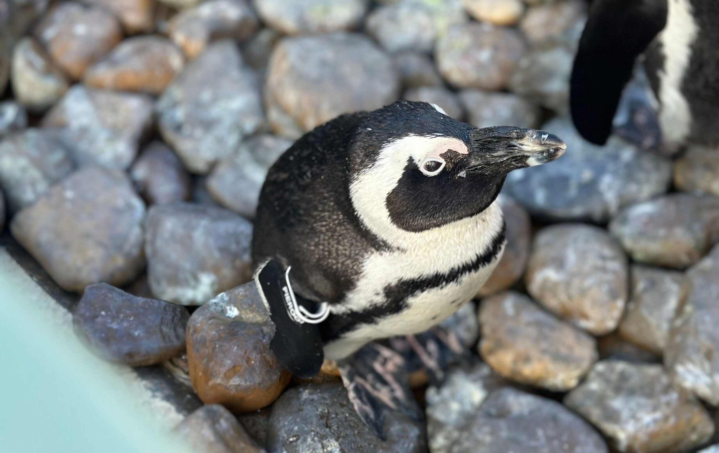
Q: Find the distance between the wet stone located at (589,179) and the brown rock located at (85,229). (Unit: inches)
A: About 23in.
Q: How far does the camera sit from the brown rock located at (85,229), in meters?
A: About 0.85m.
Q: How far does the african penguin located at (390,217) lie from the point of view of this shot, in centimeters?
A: About 77cm.
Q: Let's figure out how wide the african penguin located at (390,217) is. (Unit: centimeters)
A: About 19cm.
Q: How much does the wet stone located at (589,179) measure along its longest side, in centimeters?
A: About 20cm.
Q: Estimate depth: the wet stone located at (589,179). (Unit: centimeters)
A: About 114cm.
